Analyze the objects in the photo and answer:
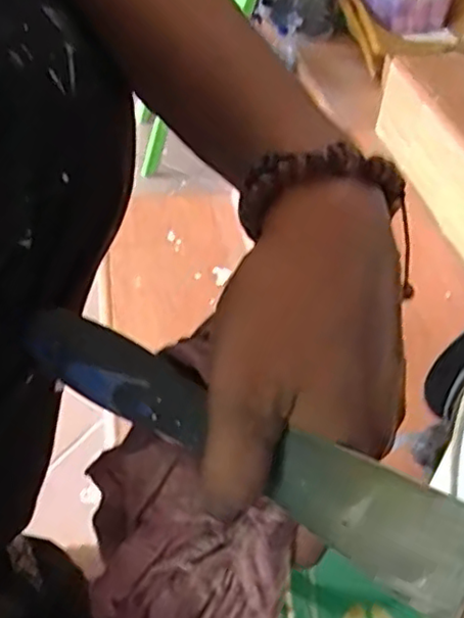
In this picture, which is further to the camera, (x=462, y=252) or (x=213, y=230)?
(x=213, y=230)

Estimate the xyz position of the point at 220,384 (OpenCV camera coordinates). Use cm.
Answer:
(-0.4, 2.5, 22.4)

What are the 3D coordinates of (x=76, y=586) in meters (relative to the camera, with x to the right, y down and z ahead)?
(-0.127, 0.226, 0.541)

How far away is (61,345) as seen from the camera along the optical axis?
274 millimetres

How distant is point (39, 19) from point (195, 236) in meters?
1.190

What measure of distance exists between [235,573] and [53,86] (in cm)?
20.6

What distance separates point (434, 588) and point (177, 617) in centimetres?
11.1

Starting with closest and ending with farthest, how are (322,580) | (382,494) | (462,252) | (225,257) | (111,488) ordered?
(382,494)
(111,488)
(322,580)
(462,252)
(225,257)

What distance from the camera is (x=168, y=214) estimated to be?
1.484m

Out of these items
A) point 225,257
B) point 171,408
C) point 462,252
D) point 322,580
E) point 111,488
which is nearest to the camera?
point 171,408

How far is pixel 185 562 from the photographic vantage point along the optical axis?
25.4 cm

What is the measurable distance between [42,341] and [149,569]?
10.2 cm

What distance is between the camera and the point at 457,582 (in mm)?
212

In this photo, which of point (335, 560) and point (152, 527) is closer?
point (152, 527)

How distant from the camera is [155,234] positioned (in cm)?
147.7

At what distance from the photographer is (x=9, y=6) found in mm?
259

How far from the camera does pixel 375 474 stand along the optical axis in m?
0.219

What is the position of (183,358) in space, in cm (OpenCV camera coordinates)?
(-2.0, 2.0, 26.9)

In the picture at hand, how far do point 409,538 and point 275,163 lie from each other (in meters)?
0.132

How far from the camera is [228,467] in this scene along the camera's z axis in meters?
0.229

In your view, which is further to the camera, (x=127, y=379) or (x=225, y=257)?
(x=225, y=257)

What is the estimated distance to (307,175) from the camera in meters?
0.225

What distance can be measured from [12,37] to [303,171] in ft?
0.432
